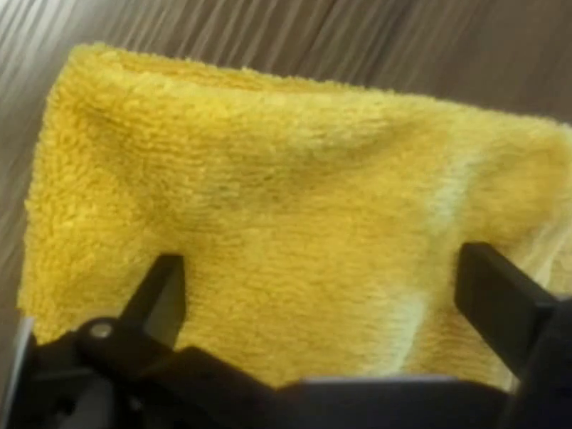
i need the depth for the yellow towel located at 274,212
154 mm
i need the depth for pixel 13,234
146 mm
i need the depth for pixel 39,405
95 mm
